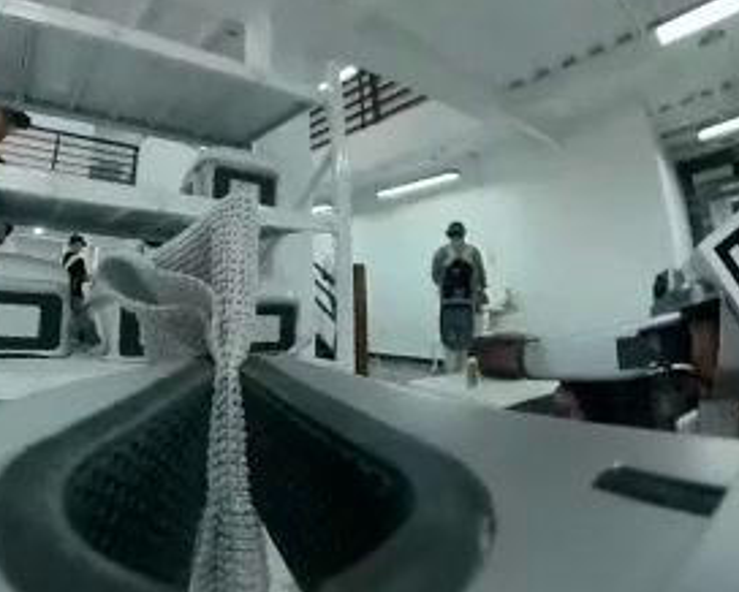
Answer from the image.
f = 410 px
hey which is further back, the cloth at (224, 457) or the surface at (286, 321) The surface at (286, 321).
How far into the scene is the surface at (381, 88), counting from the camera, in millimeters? 4571 millimeters.
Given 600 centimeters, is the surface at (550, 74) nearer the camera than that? Yes.
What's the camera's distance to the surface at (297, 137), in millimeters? 1639 millimeters.
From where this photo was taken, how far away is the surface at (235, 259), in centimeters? 11.0 centimeters.
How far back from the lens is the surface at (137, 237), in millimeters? 1351 millimeters.
